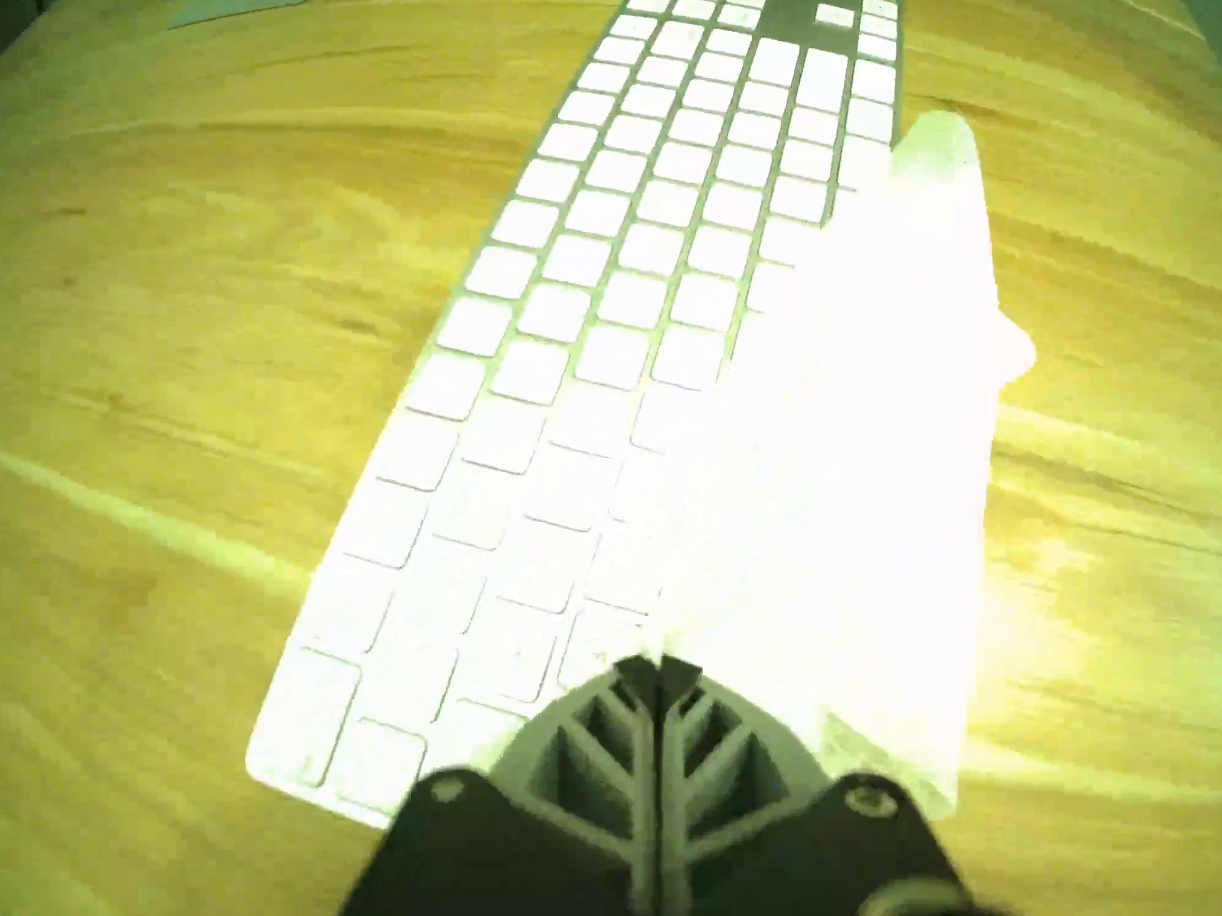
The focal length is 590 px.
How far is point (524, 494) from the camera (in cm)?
14.0
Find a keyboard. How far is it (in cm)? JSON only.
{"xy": [488, 575], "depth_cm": 13.3}
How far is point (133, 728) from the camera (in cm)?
12.2
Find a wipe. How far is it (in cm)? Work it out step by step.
Pixel: (818, 511)
Edge pixels: (697, 423), (987, 473)
Apparent size = √((987 - 697)² + (473 - 423)²) = 294 px
Real size ≈ 7.2 cm
Depth = focal length × real size / apparent size = 590 × 7.2 / 294 = 14.4 cm
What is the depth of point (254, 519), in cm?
14.1
